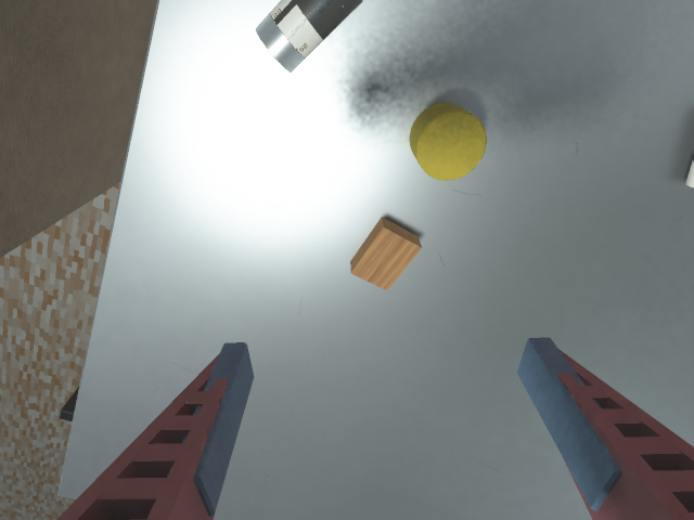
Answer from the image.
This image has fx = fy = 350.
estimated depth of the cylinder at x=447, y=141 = 19.4 centimeters.
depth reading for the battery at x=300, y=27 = 16.8 centimeters.
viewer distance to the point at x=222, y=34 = 19.1 centimeters.
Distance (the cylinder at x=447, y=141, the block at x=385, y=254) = 8.7 centimeters.
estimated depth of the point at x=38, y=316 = 153.1 centimeters.
